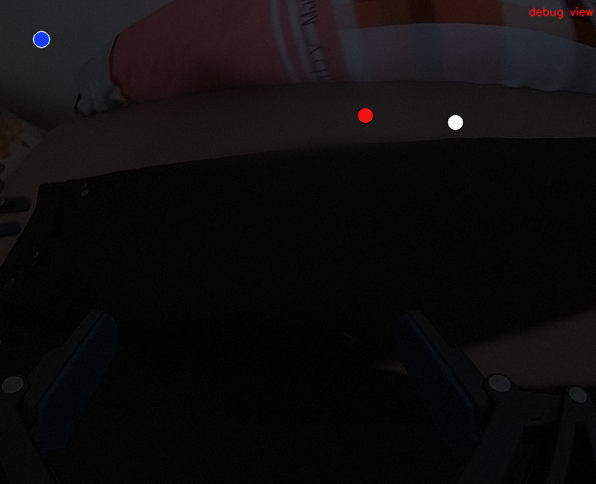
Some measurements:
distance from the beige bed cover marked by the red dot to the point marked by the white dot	98 millimetres
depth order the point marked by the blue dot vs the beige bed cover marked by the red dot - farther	the point marked by the blue dot
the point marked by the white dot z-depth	300 millimetres
